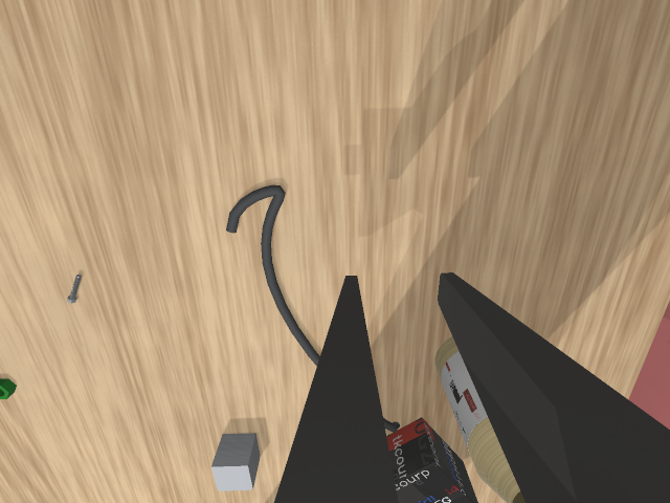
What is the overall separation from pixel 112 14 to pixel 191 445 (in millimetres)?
292

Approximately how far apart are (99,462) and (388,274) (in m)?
0.29

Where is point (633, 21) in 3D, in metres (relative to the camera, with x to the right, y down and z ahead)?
(0.143, -0.110, 0.161)

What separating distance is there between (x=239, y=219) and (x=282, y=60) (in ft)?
0.29

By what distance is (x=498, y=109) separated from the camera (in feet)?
0.58

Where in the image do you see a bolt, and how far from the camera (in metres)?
(74,289), 0.213 metres

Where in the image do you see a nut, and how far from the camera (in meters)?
(6, 388), 0.241 meters

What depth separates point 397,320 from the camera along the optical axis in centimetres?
22.6

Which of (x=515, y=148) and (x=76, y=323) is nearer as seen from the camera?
(x=515, y=148)

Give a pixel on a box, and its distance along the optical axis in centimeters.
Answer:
(427, 467), 22.7 centimeters

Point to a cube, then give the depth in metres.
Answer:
(236,462), 0.244 metres

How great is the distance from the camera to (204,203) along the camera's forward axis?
19.5cm

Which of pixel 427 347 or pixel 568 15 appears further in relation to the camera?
pixel 427 347

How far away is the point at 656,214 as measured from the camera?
0.20 meters

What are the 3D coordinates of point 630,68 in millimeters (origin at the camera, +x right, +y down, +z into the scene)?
(148, -91, 169)

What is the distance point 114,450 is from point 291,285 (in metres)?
0.21

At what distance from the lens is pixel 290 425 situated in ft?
0.86

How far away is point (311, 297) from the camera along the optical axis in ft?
0.72

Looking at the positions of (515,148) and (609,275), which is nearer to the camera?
(515,148)

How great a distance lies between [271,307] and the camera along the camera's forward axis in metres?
0.22

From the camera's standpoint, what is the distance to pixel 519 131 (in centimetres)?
18.0
